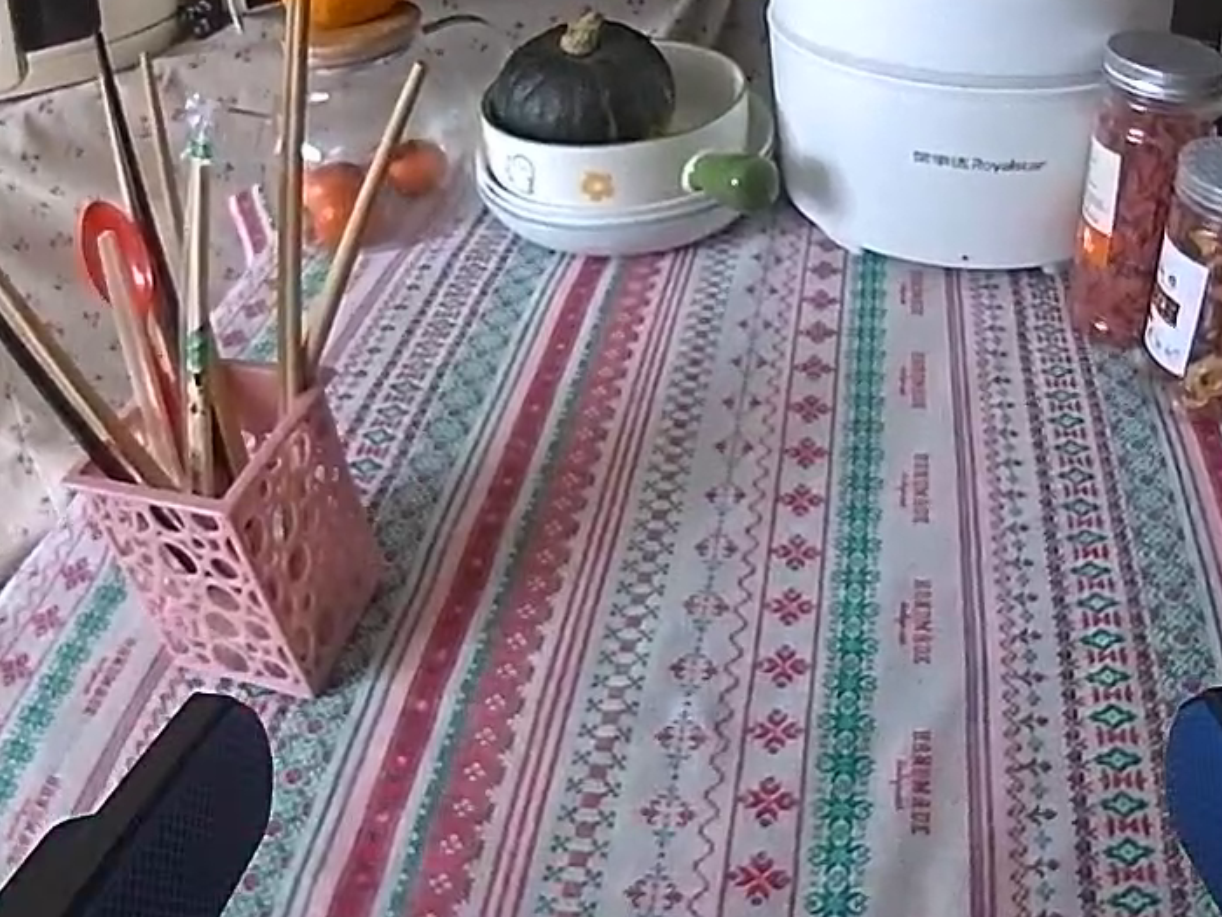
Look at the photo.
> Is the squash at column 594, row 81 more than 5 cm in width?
Yep
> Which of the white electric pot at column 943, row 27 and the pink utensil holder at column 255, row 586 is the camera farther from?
It would be the white electric pot.
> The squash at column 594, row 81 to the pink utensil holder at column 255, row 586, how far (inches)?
Estimated: 13.0 in.
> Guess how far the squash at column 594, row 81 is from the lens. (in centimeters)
That's 54.9 cm.
